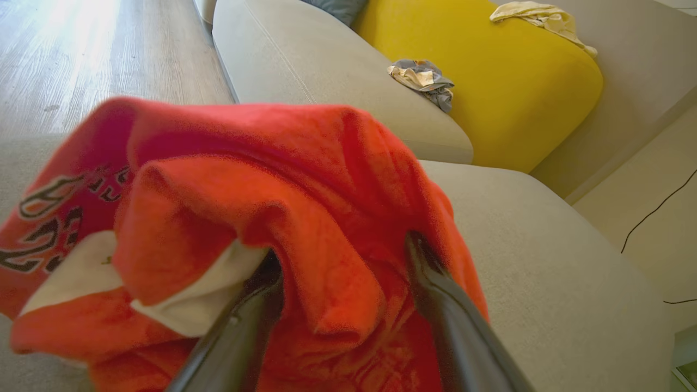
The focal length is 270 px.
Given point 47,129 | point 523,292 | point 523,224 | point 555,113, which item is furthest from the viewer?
point 555,113

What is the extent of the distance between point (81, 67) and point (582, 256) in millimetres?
1369

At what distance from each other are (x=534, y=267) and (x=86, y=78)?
1205 millimetres

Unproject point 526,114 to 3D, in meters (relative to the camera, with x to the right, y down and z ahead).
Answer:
(0.485, -0.218, 0.719)

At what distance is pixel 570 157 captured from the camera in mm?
849

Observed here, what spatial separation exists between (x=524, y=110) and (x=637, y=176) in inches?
20.98

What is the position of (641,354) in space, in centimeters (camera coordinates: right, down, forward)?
(37.3, 20.2, 31.6)

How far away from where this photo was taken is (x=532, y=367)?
0.765ft

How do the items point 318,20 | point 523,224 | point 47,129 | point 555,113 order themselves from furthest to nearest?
point 318,20 → point 555,113 → point 47,129 → point 523,224

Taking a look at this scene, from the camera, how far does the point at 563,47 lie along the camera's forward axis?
0.659 m

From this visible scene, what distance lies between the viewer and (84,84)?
0.757m

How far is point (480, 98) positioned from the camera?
0.785 m

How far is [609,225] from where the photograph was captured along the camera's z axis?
920 mm

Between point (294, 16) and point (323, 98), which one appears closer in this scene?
point (323, 98)

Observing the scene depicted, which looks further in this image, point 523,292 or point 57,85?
point 57,85

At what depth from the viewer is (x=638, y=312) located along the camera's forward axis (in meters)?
0.387

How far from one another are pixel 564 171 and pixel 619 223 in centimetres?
29.1

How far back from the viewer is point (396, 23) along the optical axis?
39.84 inches

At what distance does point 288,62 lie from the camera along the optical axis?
603 millimetres

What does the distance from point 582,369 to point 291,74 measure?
0.648 metres

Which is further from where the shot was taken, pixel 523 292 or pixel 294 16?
pixel 294 16

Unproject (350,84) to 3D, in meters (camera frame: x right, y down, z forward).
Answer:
(0.007, -0.242, 0.589)

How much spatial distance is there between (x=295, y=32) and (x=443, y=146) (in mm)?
509
